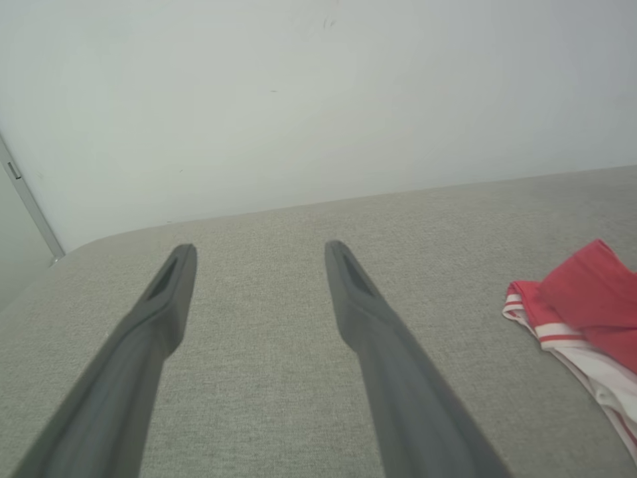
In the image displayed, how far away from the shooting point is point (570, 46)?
58.8cm

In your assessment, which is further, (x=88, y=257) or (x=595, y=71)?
(x=595, y=71)

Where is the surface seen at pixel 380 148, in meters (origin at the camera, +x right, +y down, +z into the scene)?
(0.121, -0.178, 0.650)

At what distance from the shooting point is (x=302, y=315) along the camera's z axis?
28.4cm

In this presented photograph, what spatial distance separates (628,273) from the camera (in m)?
0.198

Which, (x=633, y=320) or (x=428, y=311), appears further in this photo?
(x=428, y=311)

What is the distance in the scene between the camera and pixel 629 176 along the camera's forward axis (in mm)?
483

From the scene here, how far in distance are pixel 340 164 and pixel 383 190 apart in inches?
4.28

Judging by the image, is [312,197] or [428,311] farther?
[312,197]

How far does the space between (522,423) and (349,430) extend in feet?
0.332

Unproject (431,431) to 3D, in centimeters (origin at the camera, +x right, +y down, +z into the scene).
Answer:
(1.9, 3.2, 5.7)

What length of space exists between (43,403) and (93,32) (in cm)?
58.7

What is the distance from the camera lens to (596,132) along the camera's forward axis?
0.671m

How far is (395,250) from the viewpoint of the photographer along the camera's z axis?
0.355 metres

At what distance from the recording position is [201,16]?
0.510 meters

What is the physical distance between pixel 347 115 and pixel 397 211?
0.867ft

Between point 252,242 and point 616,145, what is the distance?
757mm

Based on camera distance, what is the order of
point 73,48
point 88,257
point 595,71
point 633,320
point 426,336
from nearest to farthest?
point 633,320, point 426,336, point 88,257, point 73,48, point 595,71

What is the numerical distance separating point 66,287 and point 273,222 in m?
0.279

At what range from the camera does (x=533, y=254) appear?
0.329 meters

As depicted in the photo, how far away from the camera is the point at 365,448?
198 mm

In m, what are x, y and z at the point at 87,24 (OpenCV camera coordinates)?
(-0.395, -0.372, 0.493)

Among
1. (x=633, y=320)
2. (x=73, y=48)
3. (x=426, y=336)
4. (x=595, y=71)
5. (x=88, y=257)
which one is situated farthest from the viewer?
(x=595, y=71)
